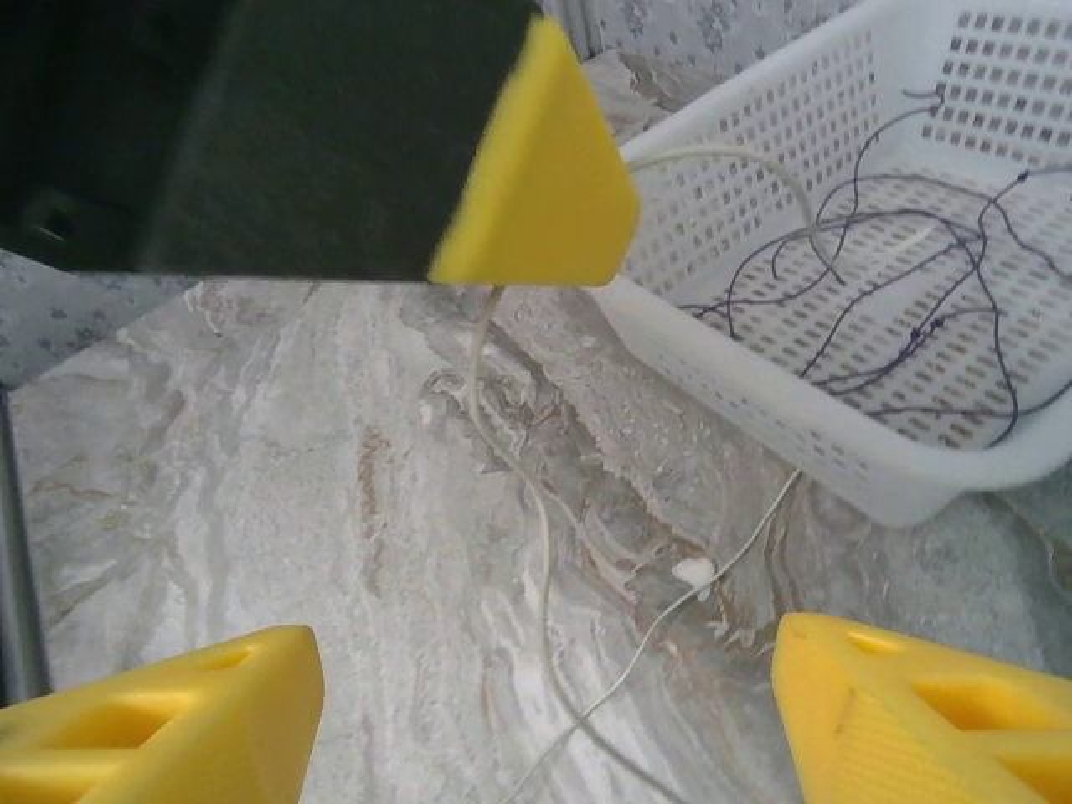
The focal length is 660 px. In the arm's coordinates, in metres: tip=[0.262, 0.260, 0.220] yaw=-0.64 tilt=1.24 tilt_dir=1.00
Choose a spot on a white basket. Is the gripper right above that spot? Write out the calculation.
White basket: at (806, 108)
Where the gripper would land: below the picture
Gap right in the picture: about 0.157 m
Gap up in the picture: about 0.391 m
Picture right, in the arm's axes = (cos(yaw), sin(yaw)) = (cos(-0.64), sin(-0.64)) = (0.802, -0.597)
Picture up, in the arm's axes = (-sin(yaw), cos(yaw)) = (0.597, 0.802)
Move = gap right * picture right + gap up * picture up = 0.157 * (0.802, -0.597) + 0.391 * (0.597, 0.802) = (0.359, 0.220) m
Target = tip + move = (0.262, 0.260) + (0.359, 0.220) = (0.621, 0.480) m
Distance to move = sqrt(0.359^2 + 0.220^2) = 0.421 m
Lined up (within 0.02 m)? 0.421 >= 0.02, so no
